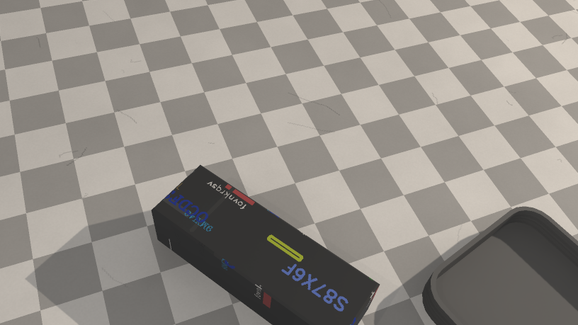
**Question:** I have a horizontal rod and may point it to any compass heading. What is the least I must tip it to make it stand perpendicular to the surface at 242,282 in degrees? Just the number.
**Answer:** 0

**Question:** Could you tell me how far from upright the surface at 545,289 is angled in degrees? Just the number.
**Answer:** 90

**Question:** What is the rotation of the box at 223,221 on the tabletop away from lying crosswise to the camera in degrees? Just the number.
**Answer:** 36

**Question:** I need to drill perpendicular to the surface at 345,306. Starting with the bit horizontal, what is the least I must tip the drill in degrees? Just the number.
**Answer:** 90

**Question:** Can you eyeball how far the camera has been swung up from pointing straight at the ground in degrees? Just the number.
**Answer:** 37

